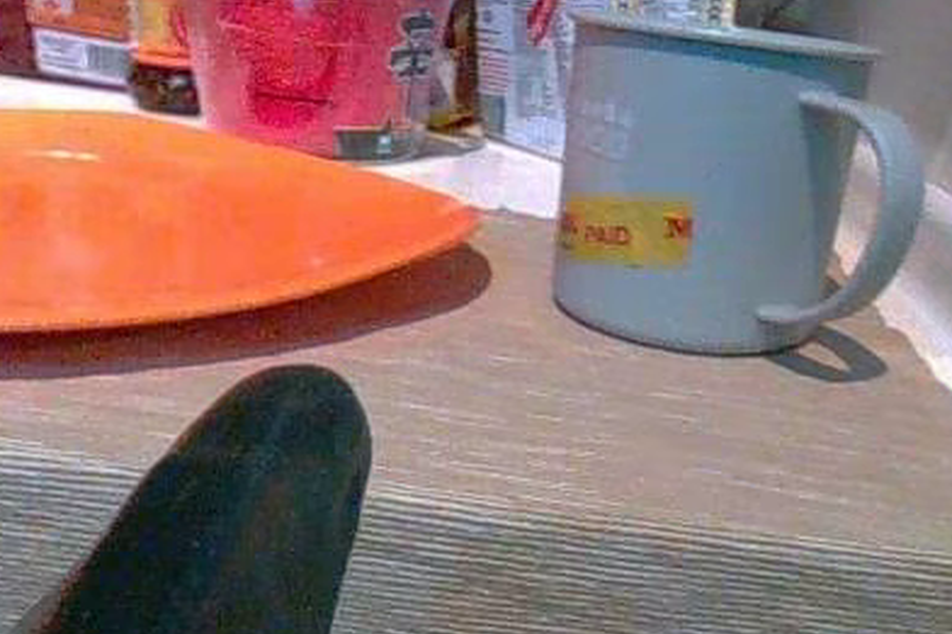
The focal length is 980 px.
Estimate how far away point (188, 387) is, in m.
0.203
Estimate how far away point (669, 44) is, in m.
0.234
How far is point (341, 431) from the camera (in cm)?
9.5
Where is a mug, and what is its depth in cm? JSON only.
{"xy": [710, 137], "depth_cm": 23.9}
